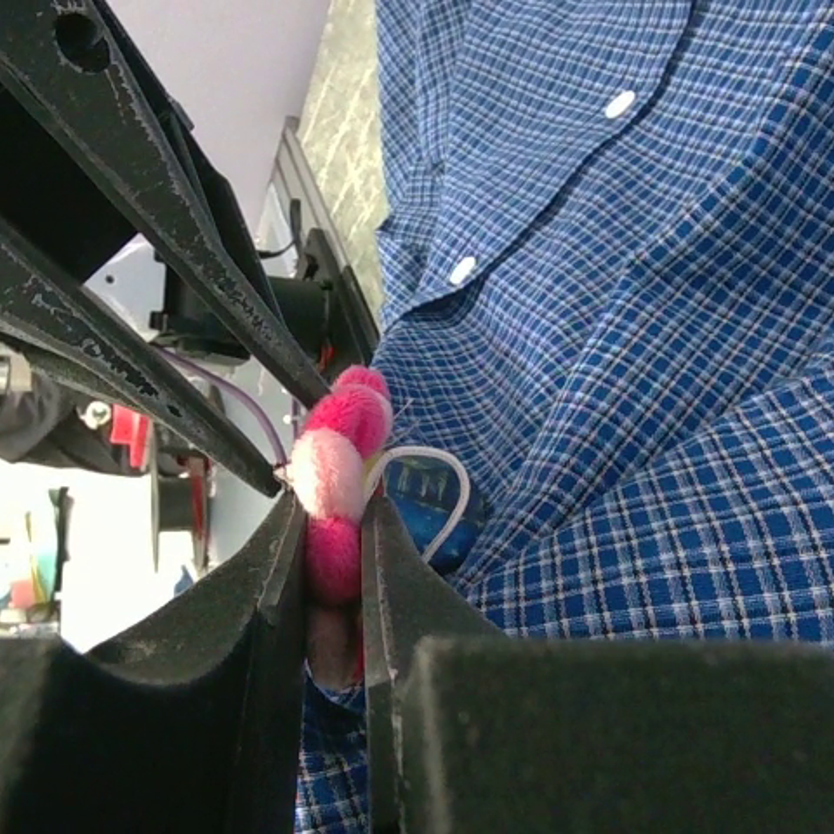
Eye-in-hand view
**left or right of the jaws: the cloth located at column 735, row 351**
right

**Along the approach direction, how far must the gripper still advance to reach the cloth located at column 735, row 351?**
6.9 cm

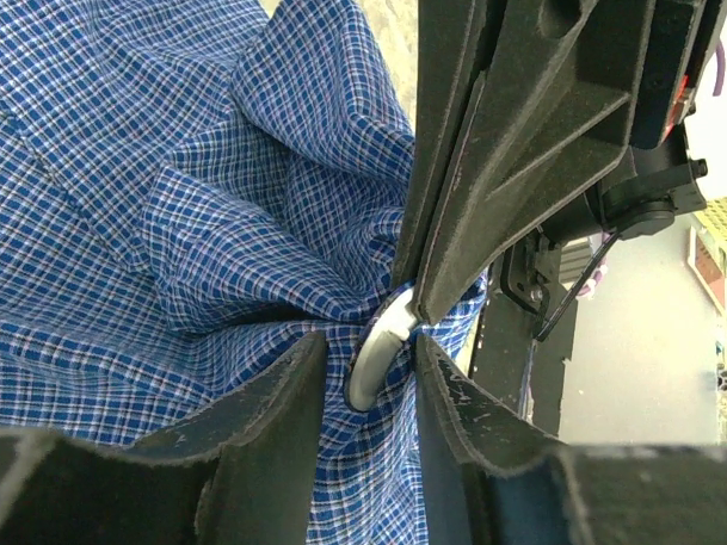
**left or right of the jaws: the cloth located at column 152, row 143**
left

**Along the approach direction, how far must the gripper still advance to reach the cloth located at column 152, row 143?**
13.7 cm

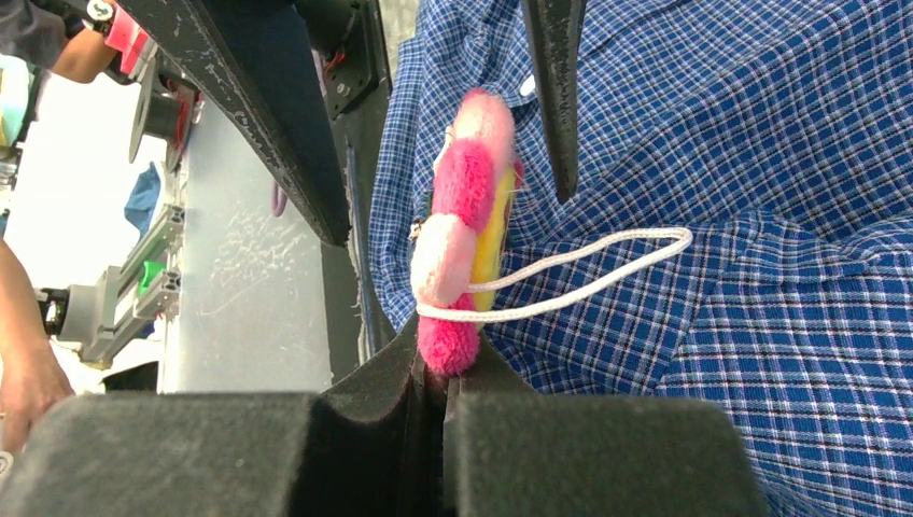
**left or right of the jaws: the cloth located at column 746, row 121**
right

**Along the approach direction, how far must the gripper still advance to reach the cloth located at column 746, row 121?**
9.3 cm

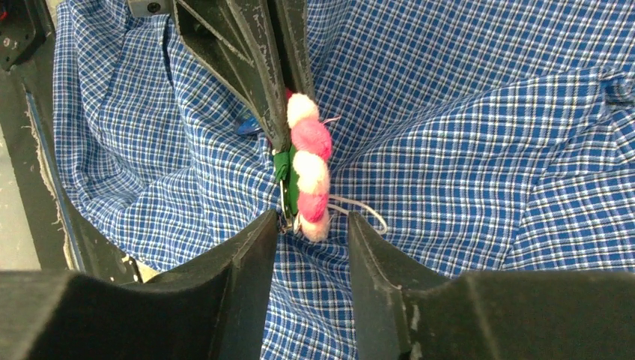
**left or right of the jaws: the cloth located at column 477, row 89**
right

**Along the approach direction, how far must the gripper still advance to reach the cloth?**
7.9 cm

